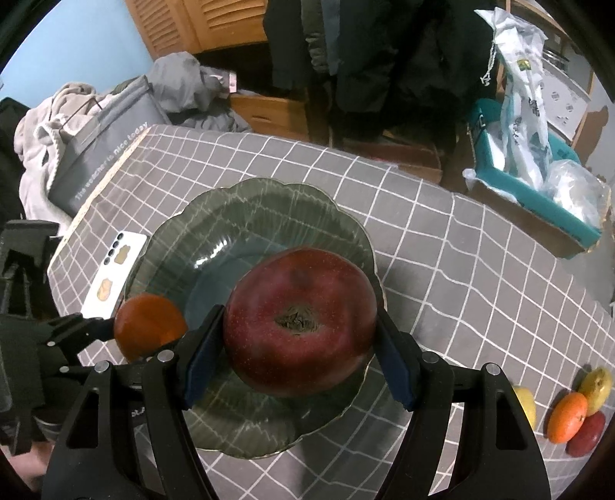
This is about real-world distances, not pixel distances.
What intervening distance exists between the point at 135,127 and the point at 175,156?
0.618ft

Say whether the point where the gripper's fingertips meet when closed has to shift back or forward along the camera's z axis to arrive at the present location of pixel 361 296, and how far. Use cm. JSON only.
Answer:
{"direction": "back", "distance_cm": 3.9}

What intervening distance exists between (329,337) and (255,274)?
0.040m

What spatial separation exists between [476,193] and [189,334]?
43.7cm

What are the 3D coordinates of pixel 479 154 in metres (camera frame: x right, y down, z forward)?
(0.318, -0.165, 0.299)

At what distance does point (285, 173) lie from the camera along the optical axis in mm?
268

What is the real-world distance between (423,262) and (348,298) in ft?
0.446

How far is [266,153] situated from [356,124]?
0.479 metres

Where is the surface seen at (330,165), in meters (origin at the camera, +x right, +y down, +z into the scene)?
(0.038, -0.095, 0.257)

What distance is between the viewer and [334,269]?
0.306 ft

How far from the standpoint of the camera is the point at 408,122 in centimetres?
62.9

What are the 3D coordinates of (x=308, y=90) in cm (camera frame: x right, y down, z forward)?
(3.2, -45.5, 57.1)

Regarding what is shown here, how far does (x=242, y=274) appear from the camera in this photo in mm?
232

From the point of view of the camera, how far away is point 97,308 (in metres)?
0.226

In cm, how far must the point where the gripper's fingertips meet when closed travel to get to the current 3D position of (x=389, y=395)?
9.8

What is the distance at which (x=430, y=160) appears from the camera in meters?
0.526

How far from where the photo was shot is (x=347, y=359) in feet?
0.268

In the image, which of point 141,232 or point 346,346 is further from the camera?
point 141,232

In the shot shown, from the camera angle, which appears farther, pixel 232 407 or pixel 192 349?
pixel 232 407

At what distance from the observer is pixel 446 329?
15.6cm

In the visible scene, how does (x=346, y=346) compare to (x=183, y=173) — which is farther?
(x=183, y=173)

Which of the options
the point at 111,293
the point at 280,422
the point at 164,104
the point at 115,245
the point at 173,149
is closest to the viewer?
the point at 280,422

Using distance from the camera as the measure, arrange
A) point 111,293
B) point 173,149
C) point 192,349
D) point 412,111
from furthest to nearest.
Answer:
point 412,111, point 173,149, point 111,293, point 192,349

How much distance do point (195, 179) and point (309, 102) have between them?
483 millimetres

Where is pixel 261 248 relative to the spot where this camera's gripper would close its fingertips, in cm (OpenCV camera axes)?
(-3.7, -3.7, 11.0)

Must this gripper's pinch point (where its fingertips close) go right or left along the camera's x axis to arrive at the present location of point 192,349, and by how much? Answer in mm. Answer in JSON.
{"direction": "left", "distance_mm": 39}

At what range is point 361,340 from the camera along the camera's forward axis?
3.38 inches
